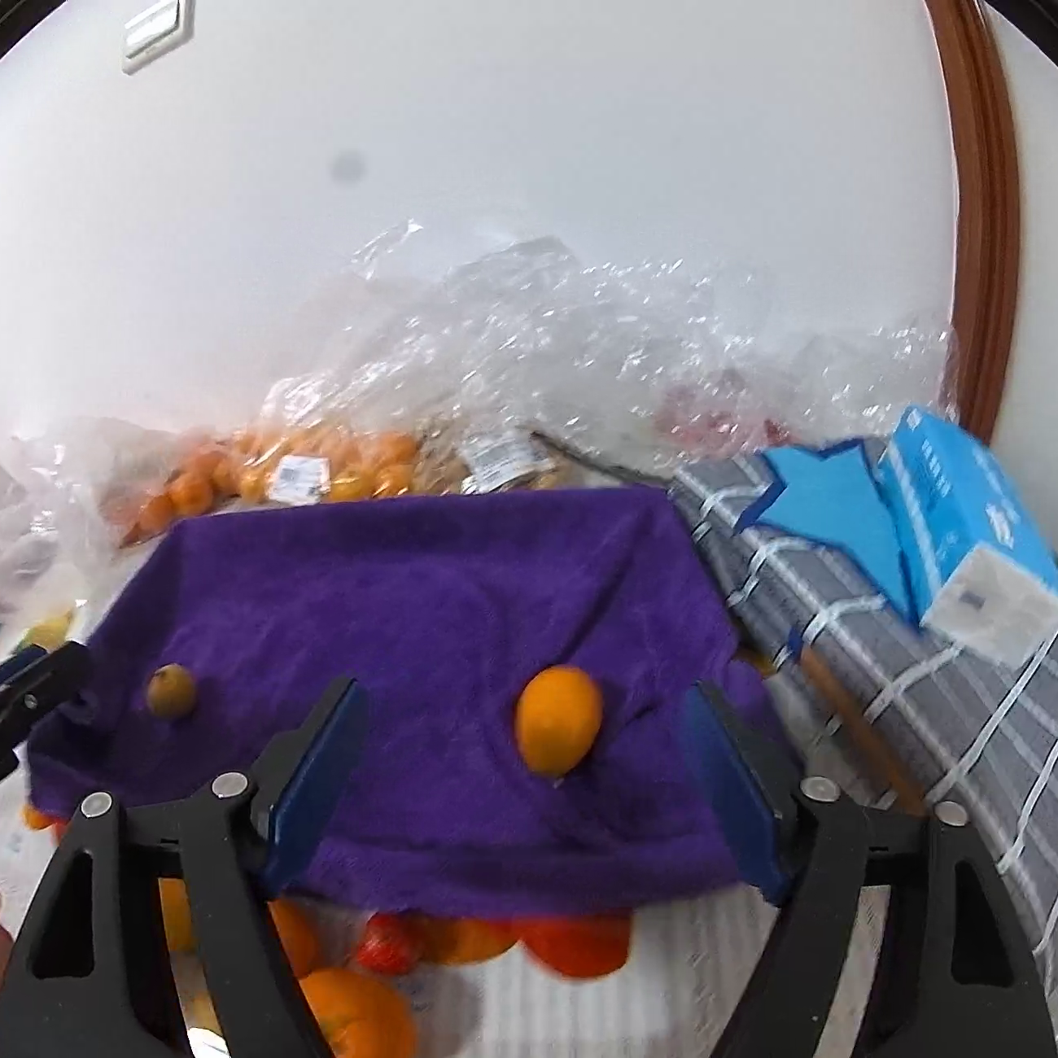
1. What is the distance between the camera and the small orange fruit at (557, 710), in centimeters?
17.4
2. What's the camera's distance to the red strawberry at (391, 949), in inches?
4.5
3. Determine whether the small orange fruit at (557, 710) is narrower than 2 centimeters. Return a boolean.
False
